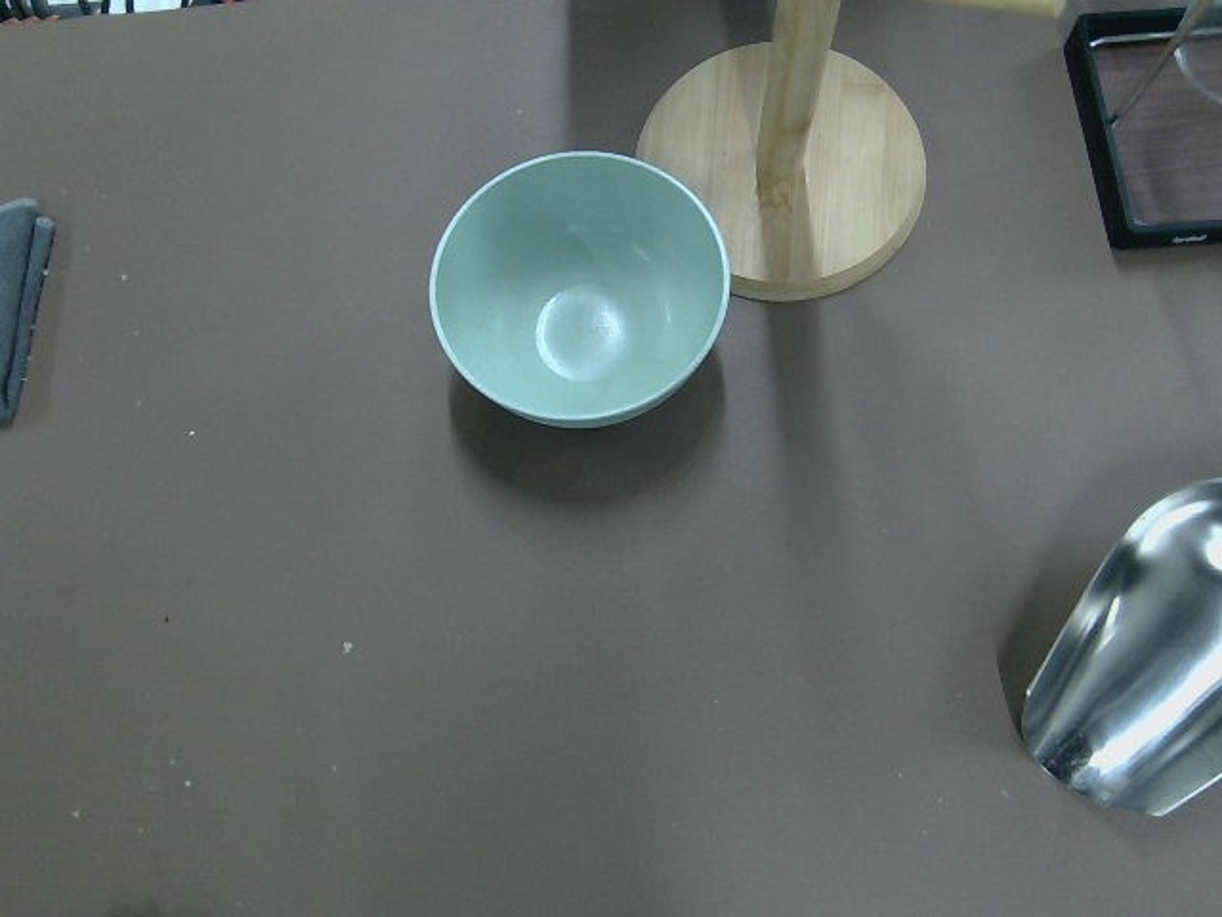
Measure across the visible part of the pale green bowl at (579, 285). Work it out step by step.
Actual size ~ 13.3 cm
Edges: (430, 289), (728, 289)
Size in pixels = 728 - 430 = 298 px
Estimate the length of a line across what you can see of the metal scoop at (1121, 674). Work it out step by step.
Actual size ~ 10.8 cm
Edges: (1121, 539), (1121, 807)
Size in pixels = 807 - 539 = 268 px
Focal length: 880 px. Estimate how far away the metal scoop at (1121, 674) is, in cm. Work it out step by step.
Depth = focal length * actual size / size in pixels = 880 * 10.8 / 268 = 35.5 cm
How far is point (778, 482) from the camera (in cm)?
41.7
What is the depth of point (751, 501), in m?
0.416
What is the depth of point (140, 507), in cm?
43.3
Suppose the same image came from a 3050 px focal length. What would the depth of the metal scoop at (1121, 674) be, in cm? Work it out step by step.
Depth = focal length * actual size / size in pixels = 3050 * 10.8 / 268 = 122.9 cm
